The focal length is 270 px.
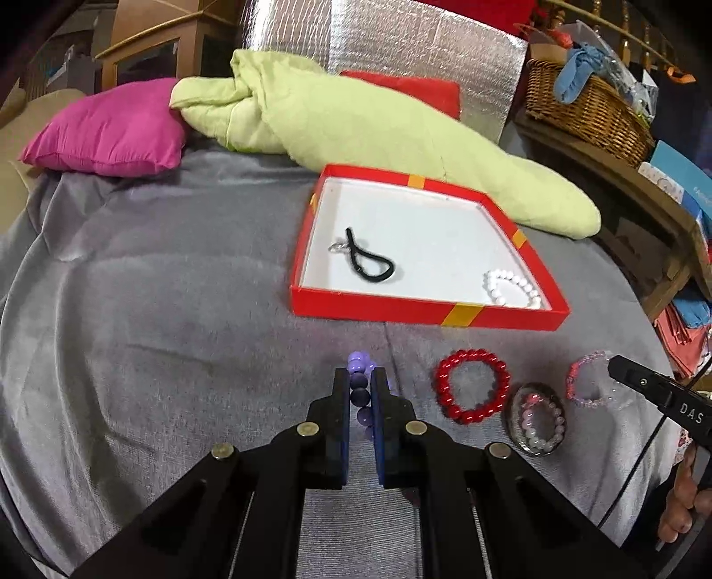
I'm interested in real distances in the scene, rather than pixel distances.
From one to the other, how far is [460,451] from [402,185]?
1.305ft

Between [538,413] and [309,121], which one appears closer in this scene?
[538,413]

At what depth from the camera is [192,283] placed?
8.32 inches

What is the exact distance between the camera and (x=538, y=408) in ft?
0.554

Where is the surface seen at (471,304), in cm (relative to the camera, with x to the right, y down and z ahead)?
(9.1, -0.1, 20.0)

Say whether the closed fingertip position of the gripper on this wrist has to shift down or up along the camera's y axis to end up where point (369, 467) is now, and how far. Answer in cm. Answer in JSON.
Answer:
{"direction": "down", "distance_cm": 5.7}

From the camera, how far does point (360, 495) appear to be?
124mm

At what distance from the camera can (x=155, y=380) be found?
145mm

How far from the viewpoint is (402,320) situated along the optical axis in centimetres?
21.4

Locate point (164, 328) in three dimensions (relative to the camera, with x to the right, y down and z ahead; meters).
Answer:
(-0.149, 0.017, 0.175)

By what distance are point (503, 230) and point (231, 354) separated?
0.373 m

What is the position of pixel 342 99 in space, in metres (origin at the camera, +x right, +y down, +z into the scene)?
(-0.018, -0.297, 0.313)

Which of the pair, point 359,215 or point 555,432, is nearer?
point 555,432

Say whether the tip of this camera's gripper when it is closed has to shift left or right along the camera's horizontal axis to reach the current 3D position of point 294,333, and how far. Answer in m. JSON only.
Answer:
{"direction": "left", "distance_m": 0.044}

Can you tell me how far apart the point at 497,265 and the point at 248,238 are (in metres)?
0.280

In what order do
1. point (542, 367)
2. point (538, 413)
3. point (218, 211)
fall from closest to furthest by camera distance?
1. point (538, 413)
2. point (542, 367)
3. point (218, 211)

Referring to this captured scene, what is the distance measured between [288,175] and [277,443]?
0.435 metres

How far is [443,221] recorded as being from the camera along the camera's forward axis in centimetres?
34.1

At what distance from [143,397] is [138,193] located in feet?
1.363

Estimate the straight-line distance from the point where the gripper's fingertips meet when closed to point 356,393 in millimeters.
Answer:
12

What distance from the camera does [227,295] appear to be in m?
0.209

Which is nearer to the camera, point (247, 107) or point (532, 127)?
point (247, 107)

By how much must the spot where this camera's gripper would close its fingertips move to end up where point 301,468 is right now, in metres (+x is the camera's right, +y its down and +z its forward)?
(-0.014, 0.008, -0.068)

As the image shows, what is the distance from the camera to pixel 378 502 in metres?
0.122

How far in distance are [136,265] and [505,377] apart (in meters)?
0.357

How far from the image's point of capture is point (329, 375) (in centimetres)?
17.5

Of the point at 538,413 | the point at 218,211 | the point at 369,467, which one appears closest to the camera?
the point at 369,467
